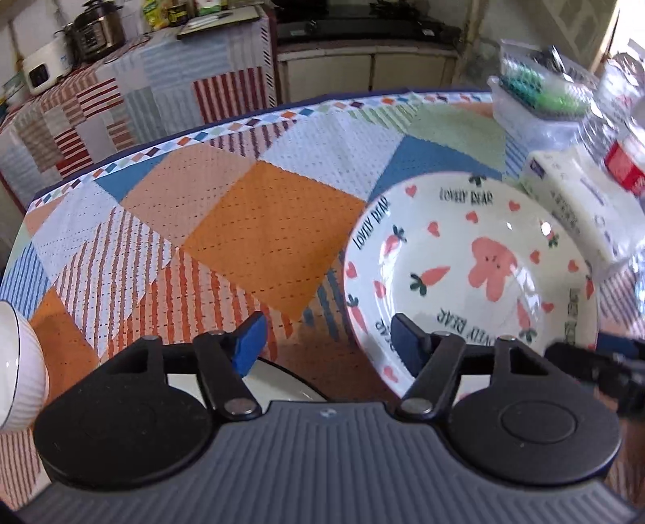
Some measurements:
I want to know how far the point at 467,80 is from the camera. It's about 0.964 m away.
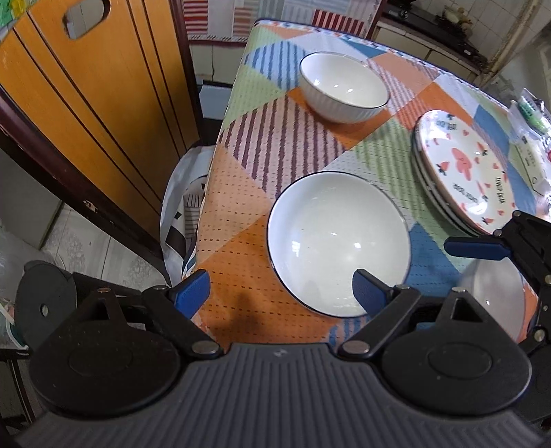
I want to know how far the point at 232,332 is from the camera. It's about 0.195 m away.
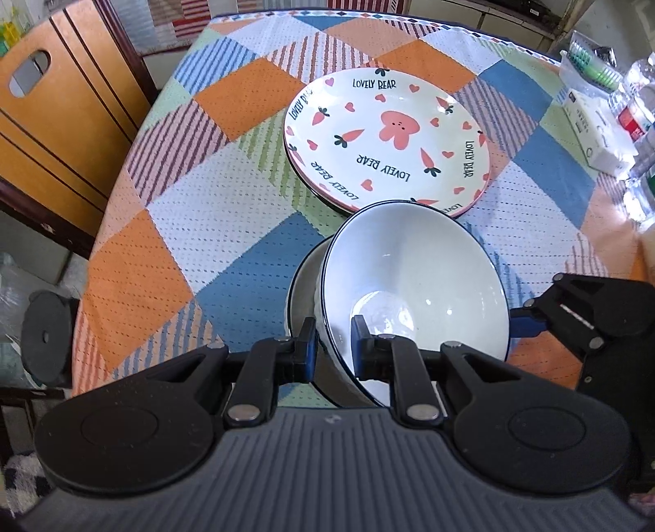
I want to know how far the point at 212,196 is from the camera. It's about 0.288 m away.
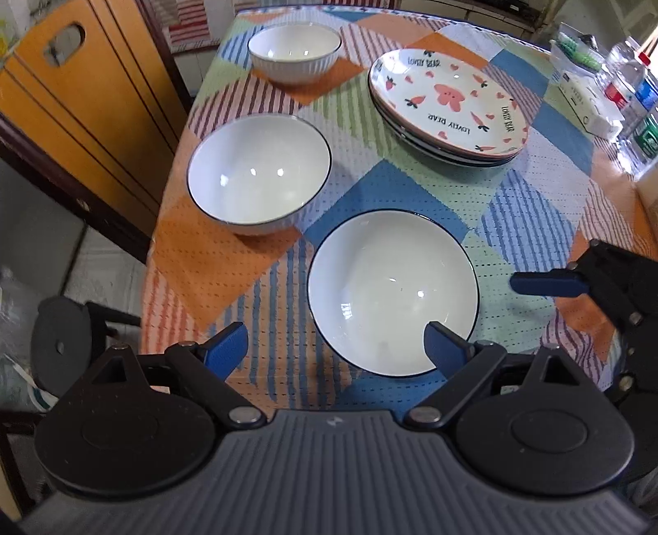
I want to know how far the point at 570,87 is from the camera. It's about 0.390 m away.
